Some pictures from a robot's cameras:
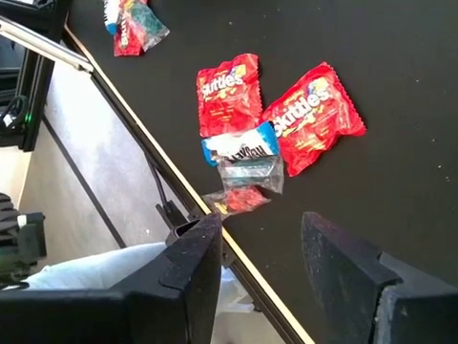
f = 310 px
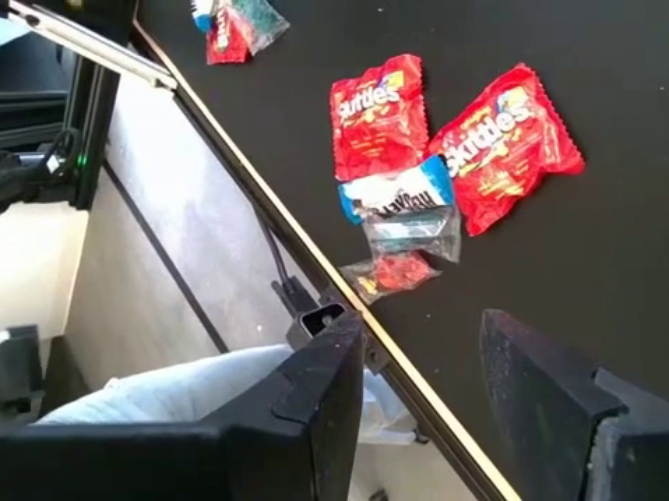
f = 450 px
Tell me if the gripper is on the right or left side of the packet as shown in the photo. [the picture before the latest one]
Left.
